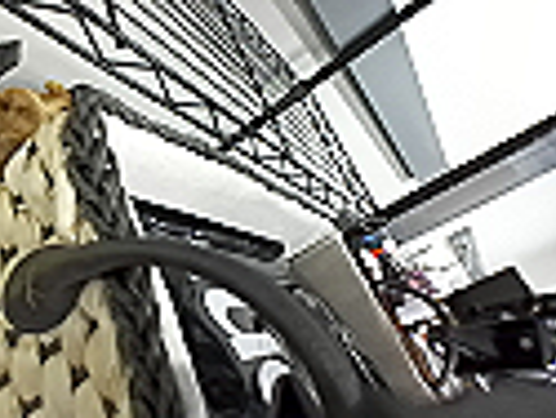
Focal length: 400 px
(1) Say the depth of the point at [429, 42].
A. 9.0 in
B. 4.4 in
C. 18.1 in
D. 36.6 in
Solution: D
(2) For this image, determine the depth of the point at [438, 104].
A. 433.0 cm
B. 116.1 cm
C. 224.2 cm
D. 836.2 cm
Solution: B
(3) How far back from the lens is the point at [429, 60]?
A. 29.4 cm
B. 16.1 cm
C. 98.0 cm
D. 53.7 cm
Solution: C
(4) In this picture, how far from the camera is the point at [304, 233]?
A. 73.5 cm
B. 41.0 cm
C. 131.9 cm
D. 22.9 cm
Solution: B
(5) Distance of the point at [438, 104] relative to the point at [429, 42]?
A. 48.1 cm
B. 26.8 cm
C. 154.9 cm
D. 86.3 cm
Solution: B
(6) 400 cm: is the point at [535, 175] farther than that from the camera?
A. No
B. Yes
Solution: A
